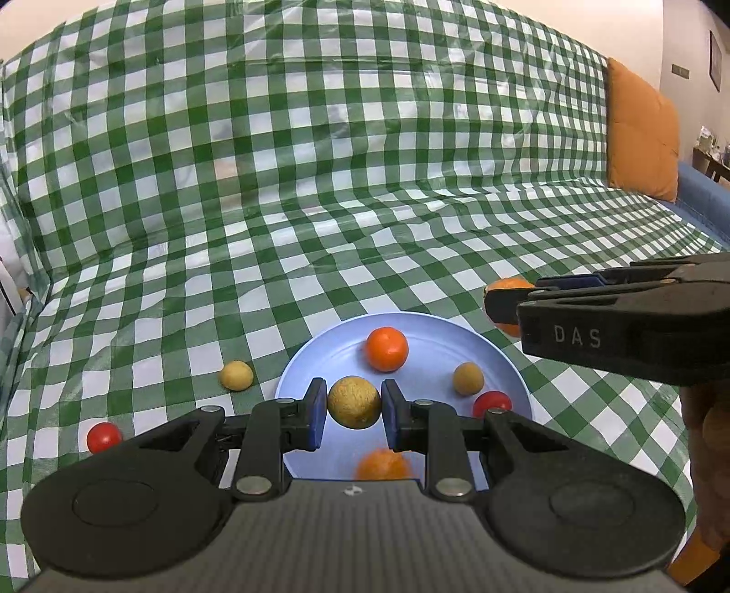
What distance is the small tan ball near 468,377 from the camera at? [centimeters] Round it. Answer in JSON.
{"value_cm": 26}
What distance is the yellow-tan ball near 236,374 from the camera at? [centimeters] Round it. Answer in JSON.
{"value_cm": 27}
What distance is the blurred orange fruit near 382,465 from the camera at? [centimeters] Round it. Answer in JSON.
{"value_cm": 19}
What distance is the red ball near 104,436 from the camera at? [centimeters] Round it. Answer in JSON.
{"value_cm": 20}
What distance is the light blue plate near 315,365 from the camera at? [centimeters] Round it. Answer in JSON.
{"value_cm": 28}
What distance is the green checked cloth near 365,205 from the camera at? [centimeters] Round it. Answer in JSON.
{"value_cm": 52}
